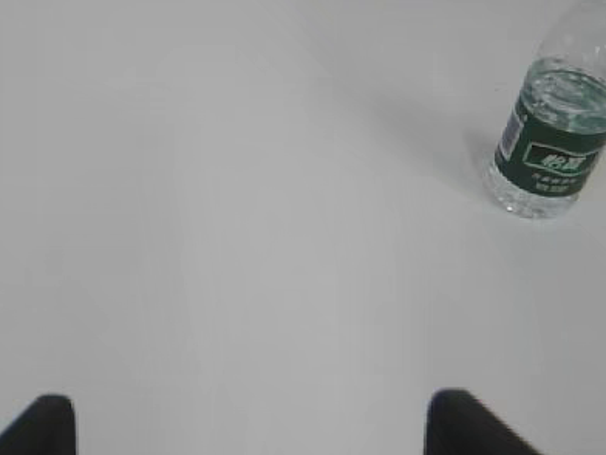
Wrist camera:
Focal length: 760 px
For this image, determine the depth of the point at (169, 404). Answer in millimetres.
401

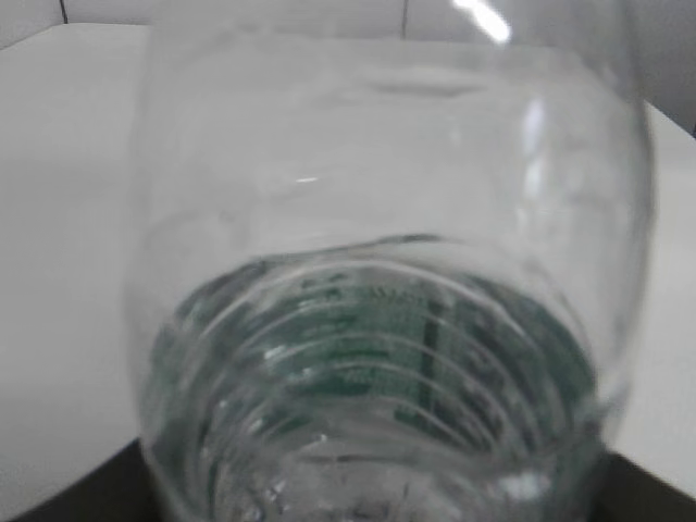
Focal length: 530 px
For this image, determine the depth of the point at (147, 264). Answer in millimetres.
250

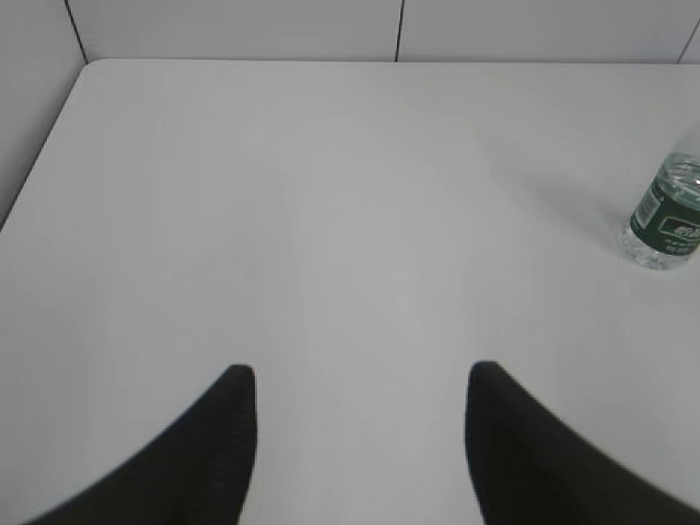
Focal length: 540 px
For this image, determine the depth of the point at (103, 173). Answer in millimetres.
549

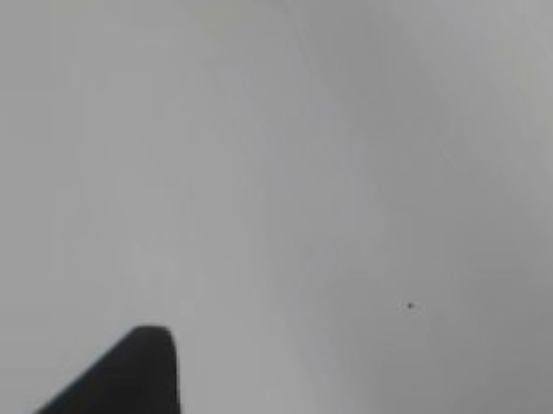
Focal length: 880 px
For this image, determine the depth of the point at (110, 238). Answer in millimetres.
314

